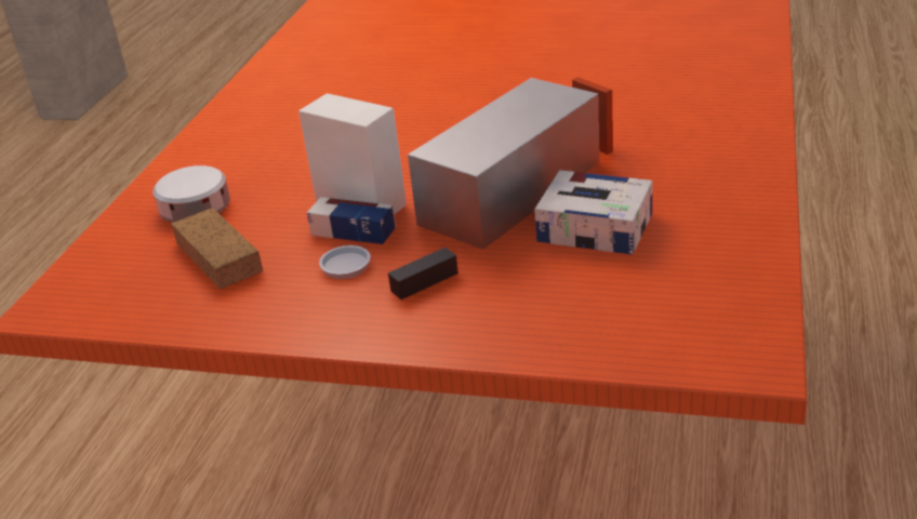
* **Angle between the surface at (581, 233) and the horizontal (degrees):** 90 degrees
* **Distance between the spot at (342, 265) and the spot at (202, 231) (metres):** 0.164m
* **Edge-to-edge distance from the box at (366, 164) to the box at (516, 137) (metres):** 0.037m
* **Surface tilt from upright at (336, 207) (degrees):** 90 degrees
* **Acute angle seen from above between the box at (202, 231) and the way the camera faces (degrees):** 31 degrees
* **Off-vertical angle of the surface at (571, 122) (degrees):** 0 degrees
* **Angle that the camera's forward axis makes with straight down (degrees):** 57 degrees
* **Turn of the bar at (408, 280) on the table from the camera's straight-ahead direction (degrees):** 59 degrees
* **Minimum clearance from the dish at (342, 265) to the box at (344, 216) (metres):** 0.020m
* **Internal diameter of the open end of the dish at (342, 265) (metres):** 0.049m
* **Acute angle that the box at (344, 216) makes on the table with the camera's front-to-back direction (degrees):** 66 degrees
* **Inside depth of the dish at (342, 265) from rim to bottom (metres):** 0.006m
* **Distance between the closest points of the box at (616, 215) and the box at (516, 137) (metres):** 0.014m
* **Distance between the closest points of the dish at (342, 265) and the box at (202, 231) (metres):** 0.062m
